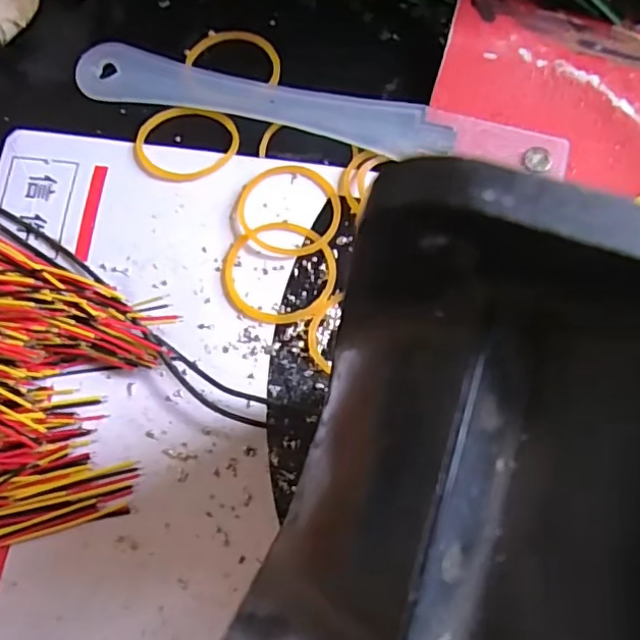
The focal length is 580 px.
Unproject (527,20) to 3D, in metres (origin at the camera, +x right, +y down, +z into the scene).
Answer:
(0.066, -0.095, 0.186)

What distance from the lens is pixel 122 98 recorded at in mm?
187

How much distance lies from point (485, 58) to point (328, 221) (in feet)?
0.237

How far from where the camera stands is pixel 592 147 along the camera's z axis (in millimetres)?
177

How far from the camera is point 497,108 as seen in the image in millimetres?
180

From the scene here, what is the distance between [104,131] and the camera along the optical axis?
0.604 feet

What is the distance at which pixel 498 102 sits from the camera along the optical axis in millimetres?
180

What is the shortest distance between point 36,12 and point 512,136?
0.158 metres

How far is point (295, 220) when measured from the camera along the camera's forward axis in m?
0.171

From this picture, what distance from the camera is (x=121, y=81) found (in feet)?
0.617

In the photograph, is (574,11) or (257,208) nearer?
(257,208)

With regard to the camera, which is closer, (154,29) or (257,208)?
(257,208)

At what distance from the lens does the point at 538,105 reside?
7.09 inches

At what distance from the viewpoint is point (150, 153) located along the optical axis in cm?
17.6

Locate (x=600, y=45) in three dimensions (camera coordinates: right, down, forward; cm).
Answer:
(9.0, -8.8, 18.8)

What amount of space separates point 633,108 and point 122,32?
0.165 metres

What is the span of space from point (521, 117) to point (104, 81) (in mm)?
132

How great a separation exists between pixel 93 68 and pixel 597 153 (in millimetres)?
160

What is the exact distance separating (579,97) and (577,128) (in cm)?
1.1

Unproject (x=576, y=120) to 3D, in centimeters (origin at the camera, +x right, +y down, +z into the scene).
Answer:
(7.9, -6.1, 17.9)

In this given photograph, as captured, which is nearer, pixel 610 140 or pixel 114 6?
pixel 610 140
